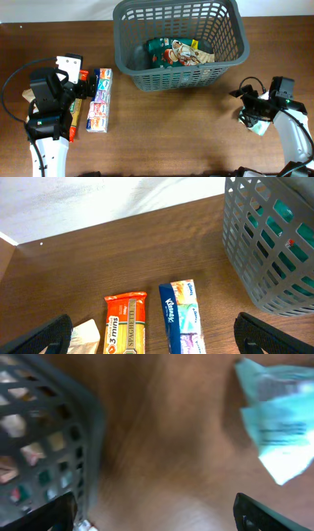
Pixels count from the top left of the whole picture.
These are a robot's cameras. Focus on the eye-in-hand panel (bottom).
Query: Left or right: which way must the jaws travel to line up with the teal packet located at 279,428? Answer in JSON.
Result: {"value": "right"}
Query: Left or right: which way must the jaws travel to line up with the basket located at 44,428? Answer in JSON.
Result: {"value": "left"}
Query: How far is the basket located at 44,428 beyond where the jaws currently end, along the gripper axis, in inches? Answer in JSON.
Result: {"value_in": 2.6}
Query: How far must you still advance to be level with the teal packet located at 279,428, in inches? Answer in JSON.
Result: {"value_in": 0.4}
